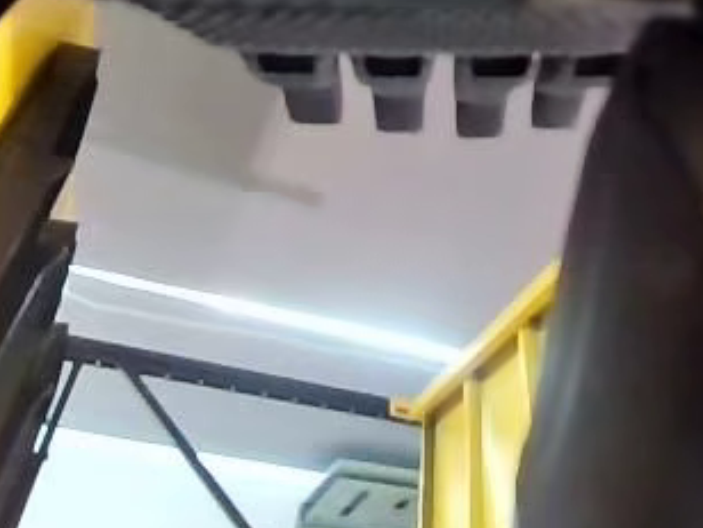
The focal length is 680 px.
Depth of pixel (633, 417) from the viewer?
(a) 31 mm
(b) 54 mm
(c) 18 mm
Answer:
b
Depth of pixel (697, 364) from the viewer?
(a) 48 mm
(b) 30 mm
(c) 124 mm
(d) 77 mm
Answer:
a
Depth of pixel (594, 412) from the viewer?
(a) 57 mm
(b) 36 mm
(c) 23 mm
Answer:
a
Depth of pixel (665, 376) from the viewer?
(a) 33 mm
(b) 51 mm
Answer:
b
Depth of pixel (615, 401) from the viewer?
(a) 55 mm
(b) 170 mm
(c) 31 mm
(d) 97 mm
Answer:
a
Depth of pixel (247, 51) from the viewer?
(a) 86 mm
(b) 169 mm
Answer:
a
